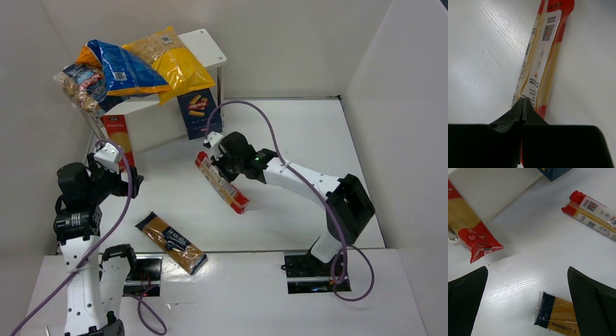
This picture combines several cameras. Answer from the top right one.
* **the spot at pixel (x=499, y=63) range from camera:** 26 centimeters
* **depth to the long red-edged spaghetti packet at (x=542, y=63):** 20 centimeters
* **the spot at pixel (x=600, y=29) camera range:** 25 centimeters
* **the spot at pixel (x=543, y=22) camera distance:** 21 centimeters
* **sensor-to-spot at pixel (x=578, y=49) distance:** 25 centimeters
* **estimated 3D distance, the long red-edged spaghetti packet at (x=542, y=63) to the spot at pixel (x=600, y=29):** 14 centimeters
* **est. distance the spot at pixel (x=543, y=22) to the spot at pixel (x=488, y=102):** 17 centimeters
